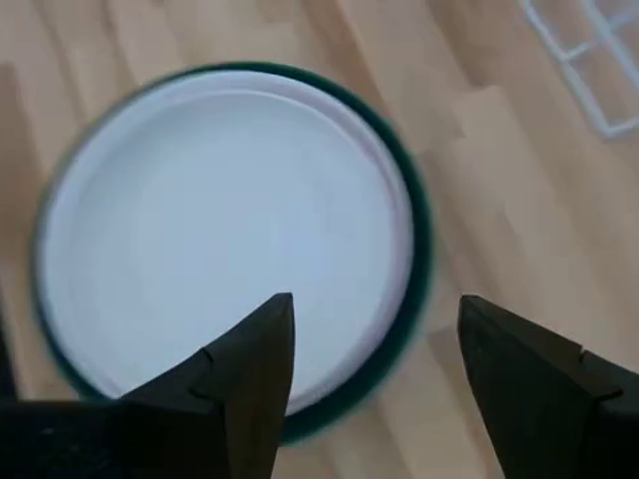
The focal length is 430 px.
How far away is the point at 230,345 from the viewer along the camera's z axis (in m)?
0.076

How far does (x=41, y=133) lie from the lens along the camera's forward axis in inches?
13.45

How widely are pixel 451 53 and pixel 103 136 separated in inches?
10.35

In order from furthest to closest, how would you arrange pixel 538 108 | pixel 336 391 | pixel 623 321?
pixel 538 108
pixel 623 321
pixel 336 391

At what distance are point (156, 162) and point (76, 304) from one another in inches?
3.97

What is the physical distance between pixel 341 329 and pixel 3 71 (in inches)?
13.55

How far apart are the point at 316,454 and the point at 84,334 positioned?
0.159 m

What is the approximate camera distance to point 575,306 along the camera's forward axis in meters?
0.286

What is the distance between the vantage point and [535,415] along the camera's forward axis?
7.1cm

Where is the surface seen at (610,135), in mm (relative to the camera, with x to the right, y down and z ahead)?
(218, -78, 309)

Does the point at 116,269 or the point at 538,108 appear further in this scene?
the point at 538,108

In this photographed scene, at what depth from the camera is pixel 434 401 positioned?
27.9cm

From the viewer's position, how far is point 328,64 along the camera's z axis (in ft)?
1.110

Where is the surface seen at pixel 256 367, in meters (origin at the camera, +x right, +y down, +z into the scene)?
(-0.010, 0.021, 0.071)

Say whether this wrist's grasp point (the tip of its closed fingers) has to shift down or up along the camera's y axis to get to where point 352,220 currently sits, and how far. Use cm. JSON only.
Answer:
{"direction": "up", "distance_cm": 3.0}

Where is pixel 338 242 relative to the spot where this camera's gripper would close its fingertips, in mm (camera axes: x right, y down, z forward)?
(-4, -17, 152)

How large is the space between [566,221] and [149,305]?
28.6 cm

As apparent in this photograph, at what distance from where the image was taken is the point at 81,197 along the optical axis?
27.4cm

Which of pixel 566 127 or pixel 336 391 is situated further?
pixel 566 127

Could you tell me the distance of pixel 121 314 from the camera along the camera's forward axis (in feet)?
0.835

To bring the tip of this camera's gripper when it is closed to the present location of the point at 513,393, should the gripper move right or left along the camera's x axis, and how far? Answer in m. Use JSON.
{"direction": "right", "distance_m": 0.020}

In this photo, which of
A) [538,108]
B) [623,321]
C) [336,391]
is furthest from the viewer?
[538,108]

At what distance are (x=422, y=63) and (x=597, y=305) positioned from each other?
0.719ft

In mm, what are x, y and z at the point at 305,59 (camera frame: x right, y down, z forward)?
(-11, -143, 341)

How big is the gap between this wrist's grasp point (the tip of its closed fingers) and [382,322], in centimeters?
14.3

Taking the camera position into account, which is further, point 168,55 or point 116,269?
point 168,55

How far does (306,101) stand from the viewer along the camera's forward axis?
287 mm
